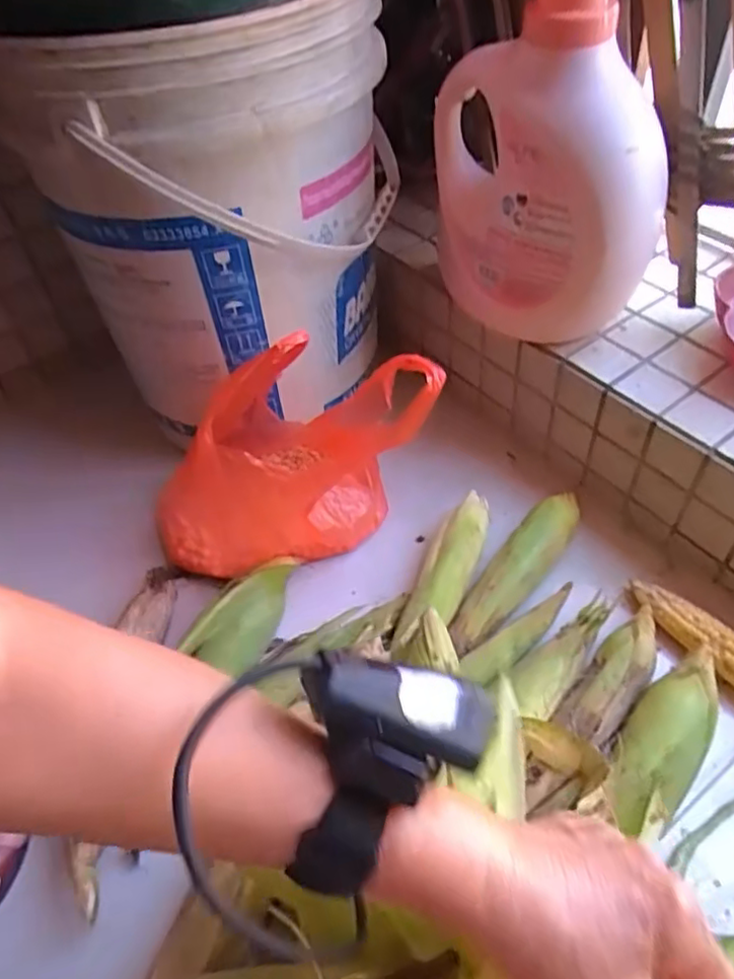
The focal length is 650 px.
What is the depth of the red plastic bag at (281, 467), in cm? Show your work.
Edges: (303, 332), (194, 574)
True size ≈ 22.7 cm
Apparent size = √((303 - 194)² + (574 - 332)²) = 265 px
Distance = focal length · true size / apparent size = 650 · 22.7 / 265 = 55.7 cm
